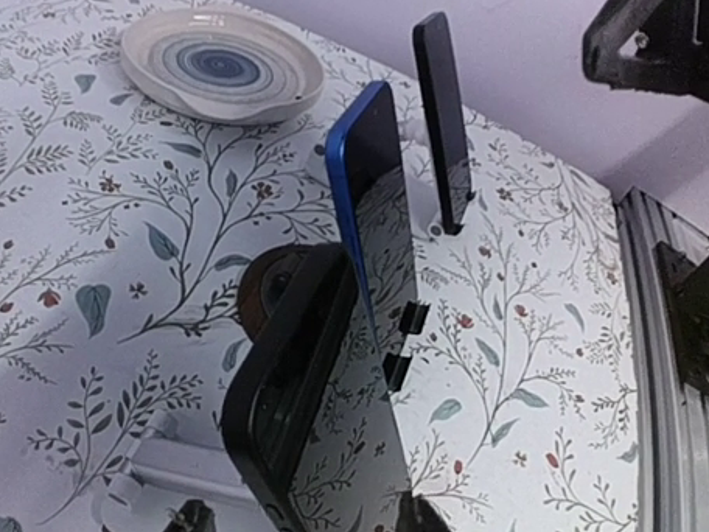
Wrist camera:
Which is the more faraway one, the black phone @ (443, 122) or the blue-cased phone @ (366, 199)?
The black phone sits farther back.
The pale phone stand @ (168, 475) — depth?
7.2 inches, roughly.
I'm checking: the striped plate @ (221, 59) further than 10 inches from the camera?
yes
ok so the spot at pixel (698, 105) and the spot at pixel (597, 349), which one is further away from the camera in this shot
The spot at pixel (698, 105) is deeper.
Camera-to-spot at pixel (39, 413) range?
The camera is 8.2 inches from the spot at pixel (39, 413).
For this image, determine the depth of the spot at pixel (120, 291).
That's 10.5 inches.
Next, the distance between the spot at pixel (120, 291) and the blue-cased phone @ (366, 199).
Looks like 5.8 inches.
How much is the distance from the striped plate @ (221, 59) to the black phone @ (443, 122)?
roughly 9.1 inches
